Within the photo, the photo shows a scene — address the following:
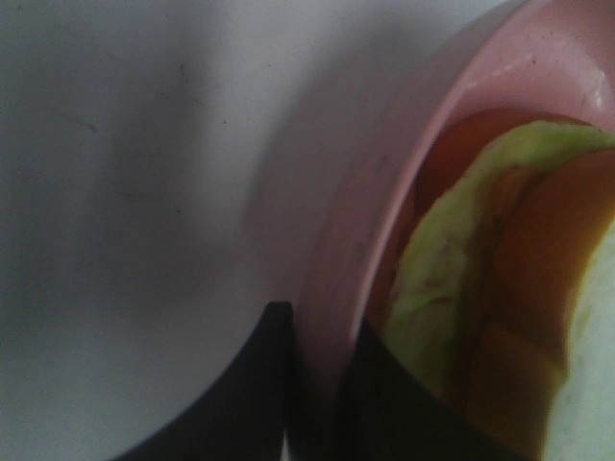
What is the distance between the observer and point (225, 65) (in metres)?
0.148

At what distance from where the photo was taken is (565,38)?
151mm

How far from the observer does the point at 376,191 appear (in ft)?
0.290

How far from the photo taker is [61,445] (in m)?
0.133

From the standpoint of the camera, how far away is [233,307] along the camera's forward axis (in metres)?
0.163

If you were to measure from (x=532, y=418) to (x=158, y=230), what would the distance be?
4.22 inches

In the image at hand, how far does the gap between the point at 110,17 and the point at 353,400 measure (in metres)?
0.110

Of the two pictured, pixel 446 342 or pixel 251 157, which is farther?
pixel 251 157

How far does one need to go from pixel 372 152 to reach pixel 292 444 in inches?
2.36

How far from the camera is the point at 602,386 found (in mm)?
112

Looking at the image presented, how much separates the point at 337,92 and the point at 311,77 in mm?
14

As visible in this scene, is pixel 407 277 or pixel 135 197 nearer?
pixel 407 277

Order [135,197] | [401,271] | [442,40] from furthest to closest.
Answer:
[442,40]
[135,197]
[401,271]

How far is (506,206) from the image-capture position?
0.115 m

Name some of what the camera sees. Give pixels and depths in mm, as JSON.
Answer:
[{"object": "sandwich", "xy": [480, 317], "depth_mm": 117}, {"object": "pink plate", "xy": [384, 182], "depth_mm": 87}]

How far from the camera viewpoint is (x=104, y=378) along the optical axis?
13.8cm

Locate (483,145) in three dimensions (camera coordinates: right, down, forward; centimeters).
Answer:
(4.3, -1.6, 11.6)

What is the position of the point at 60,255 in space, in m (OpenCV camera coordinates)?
(-0.064, 0.011, 0.125)
